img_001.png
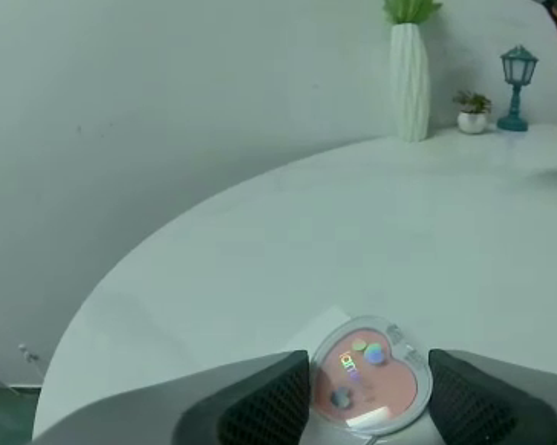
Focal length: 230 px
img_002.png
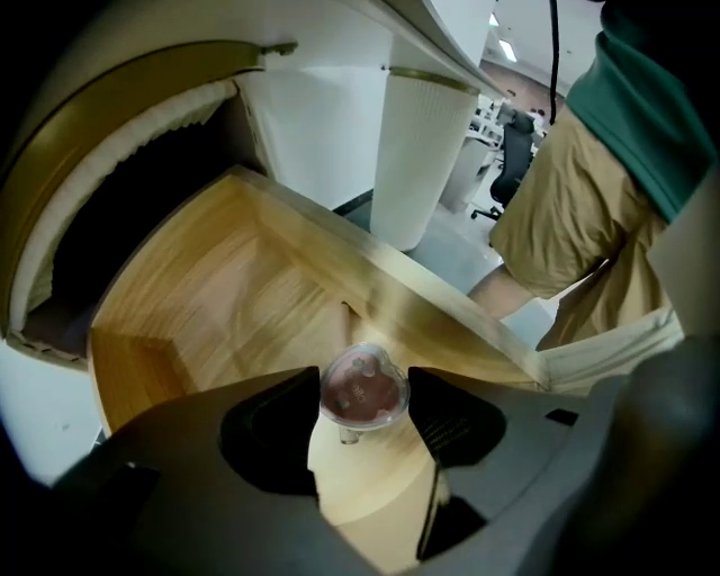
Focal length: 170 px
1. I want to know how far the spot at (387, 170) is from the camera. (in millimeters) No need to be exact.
506mm
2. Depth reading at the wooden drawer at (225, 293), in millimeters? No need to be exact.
156mm
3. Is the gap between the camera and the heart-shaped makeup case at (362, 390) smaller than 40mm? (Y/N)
N
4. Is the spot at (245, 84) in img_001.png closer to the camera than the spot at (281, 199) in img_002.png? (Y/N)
N
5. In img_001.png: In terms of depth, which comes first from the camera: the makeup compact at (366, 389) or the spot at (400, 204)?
the makeup compact at (366, 389)
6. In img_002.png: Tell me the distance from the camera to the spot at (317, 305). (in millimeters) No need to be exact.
164mm
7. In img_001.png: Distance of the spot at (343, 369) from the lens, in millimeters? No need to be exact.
89mm
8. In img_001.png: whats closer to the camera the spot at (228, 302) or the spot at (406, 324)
the spot at (406, 324)
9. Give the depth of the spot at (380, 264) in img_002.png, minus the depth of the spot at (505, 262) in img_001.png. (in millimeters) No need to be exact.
-27mm
